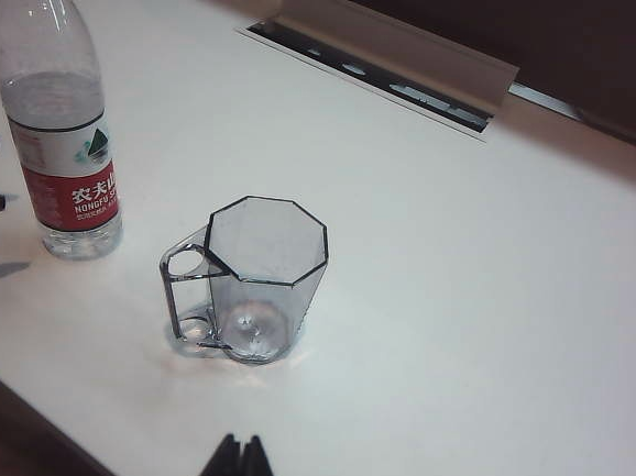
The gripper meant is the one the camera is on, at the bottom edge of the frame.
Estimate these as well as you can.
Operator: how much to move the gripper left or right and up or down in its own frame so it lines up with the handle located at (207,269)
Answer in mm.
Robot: 44 mm left / 78 mm down
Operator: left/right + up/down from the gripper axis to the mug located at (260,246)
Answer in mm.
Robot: 18 mm left / 95 mm down
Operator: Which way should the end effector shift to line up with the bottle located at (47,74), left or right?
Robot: left
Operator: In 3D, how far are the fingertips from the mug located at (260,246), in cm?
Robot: ~26.5 cm
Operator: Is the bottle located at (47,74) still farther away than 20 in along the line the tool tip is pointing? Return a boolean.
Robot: false
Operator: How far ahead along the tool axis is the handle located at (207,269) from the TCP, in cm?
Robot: ~18.9 cm
